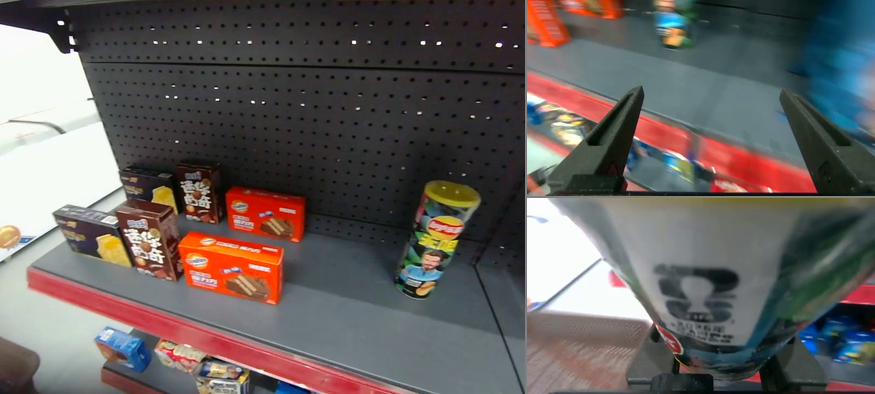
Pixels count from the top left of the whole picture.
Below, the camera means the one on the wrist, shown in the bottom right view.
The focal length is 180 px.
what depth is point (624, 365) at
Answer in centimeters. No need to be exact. I'd say 39 centimeters.
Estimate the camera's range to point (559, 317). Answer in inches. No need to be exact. That's 17 inches.
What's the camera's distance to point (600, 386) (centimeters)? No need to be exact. Depth: 37 centimeters.
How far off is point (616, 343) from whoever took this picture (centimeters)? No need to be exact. It's roughly 43 centimeters from the lens.
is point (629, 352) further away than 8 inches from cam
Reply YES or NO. YES.
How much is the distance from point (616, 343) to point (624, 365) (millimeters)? That's roughly 68 millimeters.
